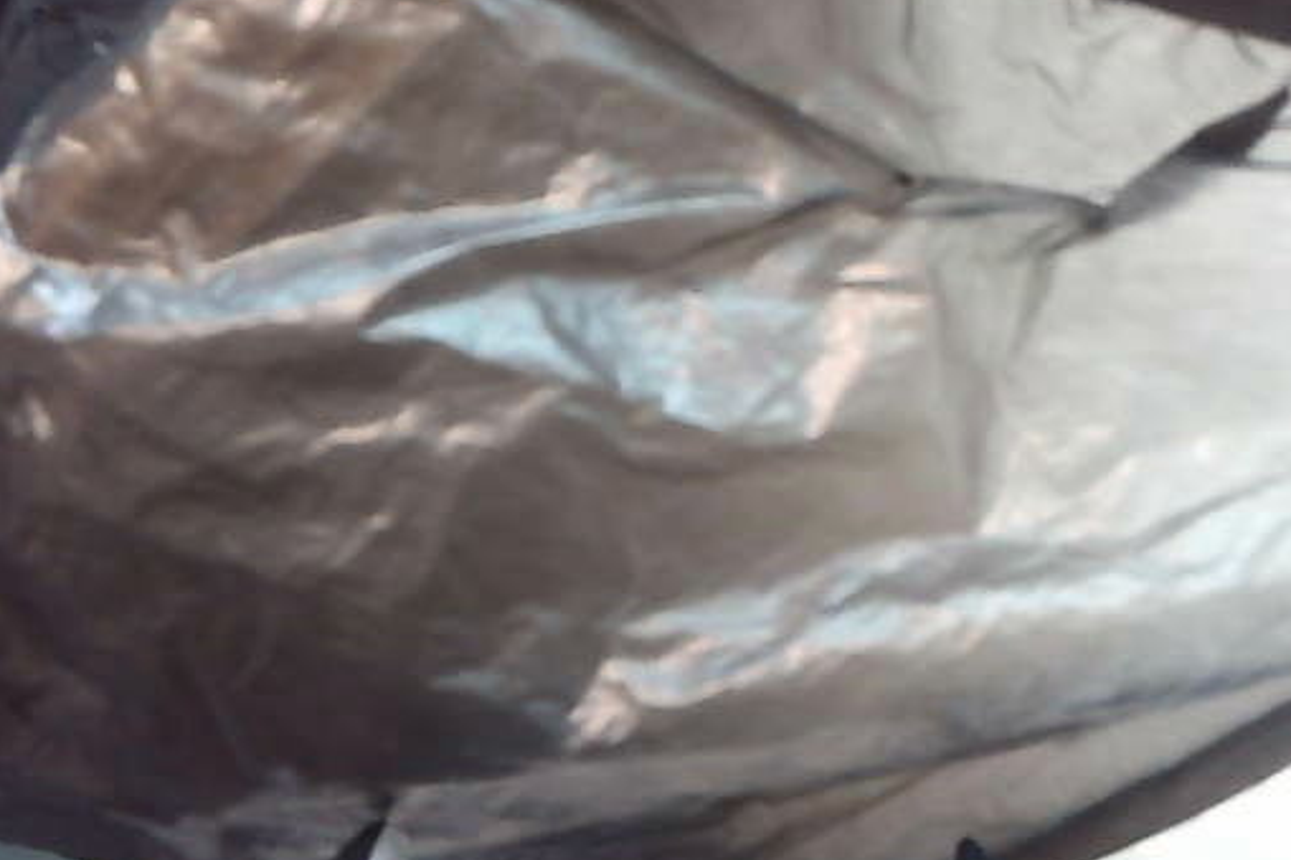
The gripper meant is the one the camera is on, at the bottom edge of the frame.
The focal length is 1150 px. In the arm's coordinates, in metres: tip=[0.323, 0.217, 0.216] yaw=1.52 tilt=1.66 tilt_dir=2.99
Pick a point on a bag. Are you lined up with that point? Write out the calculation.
Bag: pixel (716, 343)
Spot straight below the gripper: (670, 836)
Gap right in the image ≈ 0.033 m
Gap up in the image ≈ 0.005 m
Image right, in the arm's axes = (cos(yaw), sin(yaw)) = (cos(1.52), sin(1.52)) = (0.051, 0.999)
Image up, in the arm's axes = (-sin(yaw), cos(yaw)) = (-0.999, 0.051)
Move = gap right × image right + gap up × image up = 0.033 × (0.051, 0.999) + 0.005 × (-0.999, 0.051) = (-0.003, 0.033) m
Target = tip + move = (0.323, 0.217) + (-0.003, 0.033) = (0.320, 0.250) m
Distance to move = √((-0.003)² + 0.033²) = 0.033 m
Lined up (within 0.02 m)? 0.033 ≥ 0.02, so no
